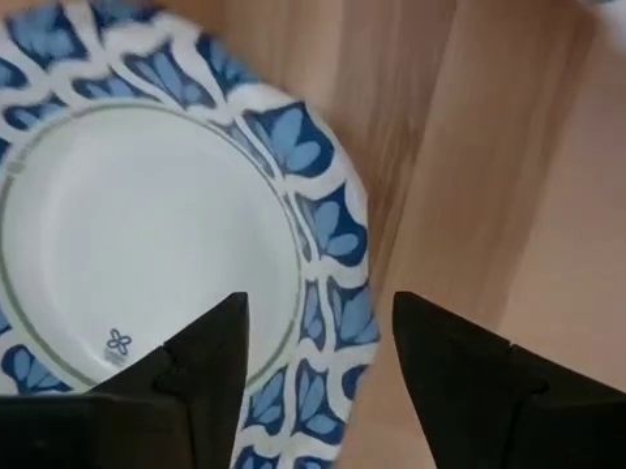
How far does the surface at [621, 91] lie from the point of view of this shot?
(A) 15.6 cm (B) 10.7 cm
A
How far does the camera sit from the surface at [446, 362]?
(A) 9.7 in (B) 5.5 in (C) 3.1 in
C
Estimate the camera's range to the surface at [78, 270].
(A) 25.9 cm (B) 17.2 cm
B
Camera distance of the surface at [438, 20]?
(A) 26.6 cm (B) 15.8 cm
B
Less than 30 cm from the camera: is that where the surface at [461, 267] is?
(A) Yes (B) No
A
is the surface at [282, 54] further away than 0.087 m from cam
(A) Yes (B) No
A
